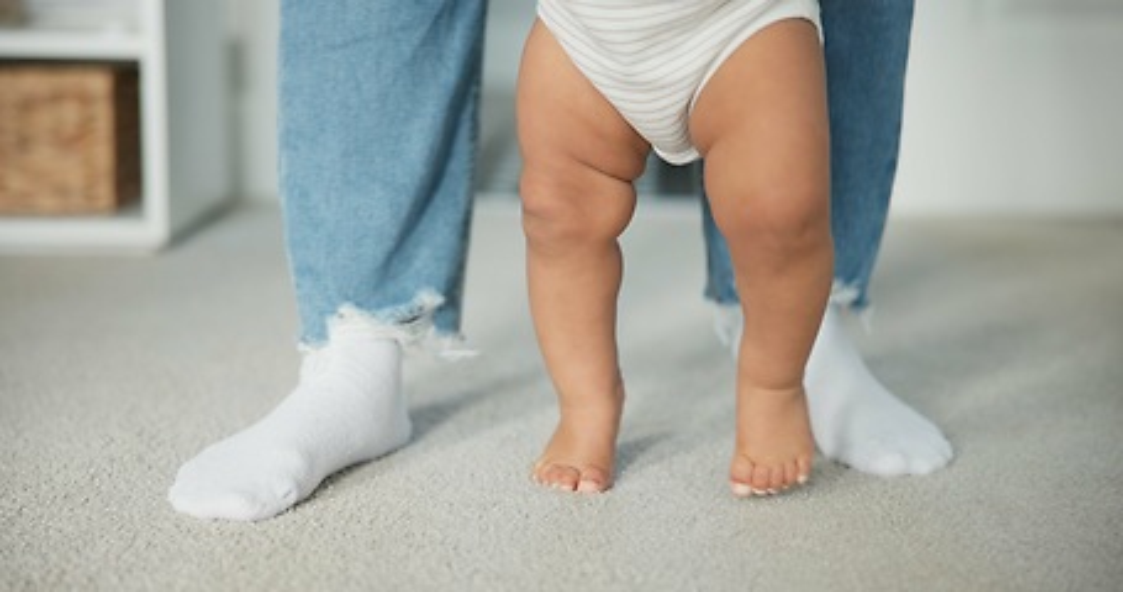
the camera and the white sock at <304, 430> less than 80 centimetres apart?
No
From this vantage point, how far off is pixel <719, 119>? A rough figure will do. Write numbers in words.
One hundred forty-nine centimetres
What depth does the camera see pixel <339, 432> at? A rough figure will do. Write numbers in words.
One hundred sixty-one centimetres
